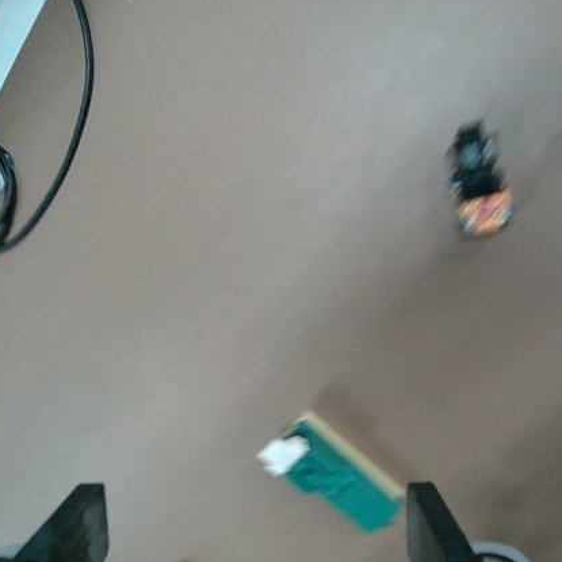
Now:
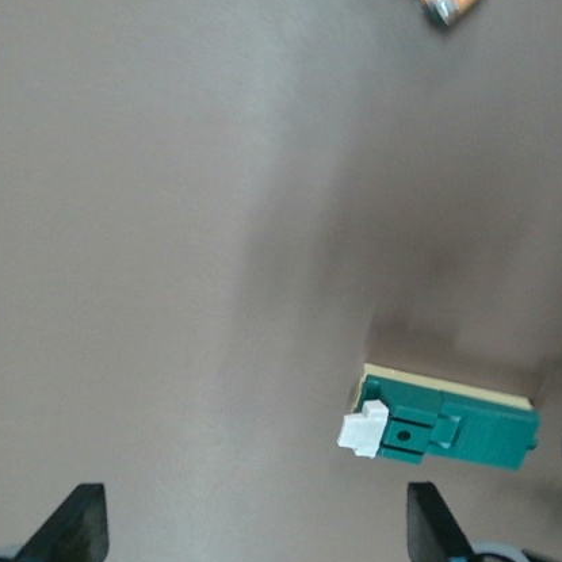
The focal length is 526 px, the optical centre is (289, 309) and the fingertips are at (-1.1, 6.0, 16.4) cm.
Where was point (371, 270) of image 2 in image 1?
[344, 351]
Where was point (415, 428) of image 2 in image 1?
[319, 470]
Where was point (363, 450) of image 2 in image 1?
[272, 468]
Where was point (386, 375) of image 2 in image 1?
[319, 425]
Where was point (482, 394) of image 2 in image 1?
[376, 471]
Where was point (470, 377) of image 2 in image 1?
[374, 455]
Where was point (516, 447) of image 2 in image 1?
[378, 518]
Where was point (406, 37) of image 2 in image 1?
[441, 224]
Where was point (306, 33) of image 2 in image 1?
[383, 186]
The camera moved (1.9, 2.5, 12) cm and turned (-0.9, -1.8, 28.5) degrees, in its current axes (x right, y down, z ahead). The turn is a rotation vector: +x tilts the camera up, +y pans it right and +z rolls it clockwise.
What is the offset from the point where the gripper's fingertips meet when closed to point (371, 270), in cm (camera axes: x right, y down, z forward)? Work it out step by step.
Same point in image 1: (344, 351)
Lens distortion: small
Without the rotation = (344, 351) rotated by (0.9, 1.8, -28.5) degrees = (371, 308)
Parallax in y = 308 - 270 = 38 px
Pixels from centre = 308 - 309 = -1 px
Depth = (focal length × move down - pixels from centre × move ahead) / parallax = (526 × 2.5 - (-1) × 12) / 38 = (1315 - (-12)) / 38 = 1327 / 38 = 34.9 cm
Right of the camera = (x - centre x) × depth / focal length = (371 - 289) × 34.9 / 526 = 5.4 cm
Down from the camera = (y - centre y) × depth / focal length = (270 - 309) × 34.9 / 526 = -2.6 cm
From the fingertips = (right, down, depth) - fingertips = (5.4, -2.6, 34.9) - (-1.1, 6.0, 16.4) = (6.5, -8.6, 18.5) cm
Between the fingers? no
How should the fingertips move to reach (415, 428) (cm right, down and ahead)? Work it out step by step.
Same point in image 1: (319, 470)
Lens distortion: small
Without the rotation = (319, 470) rotated by (0.9, 1.8, -28.5) degrees = (406, 424)
Parallax in x = 406 - 415 = -9 px, too small to triangulate
Estimated depth ≈ 33.5 cm
Right of the camera = (x - centre x) × depth / focal length = (415 - 289) × 33.5 / 526 = 8.0 cm
Down from the camera = (y - centre y) × depth / focal length = (428 - 309) × 33.5 / 526 = 7.6 cm
From the fingertips = (right, down, depth) - fingertips = (8.0, 7.6, 33.5) - (-1.1, 6.0, 16.4) = (9.1, 1.6, 17.1) cm
Between the fingers? no
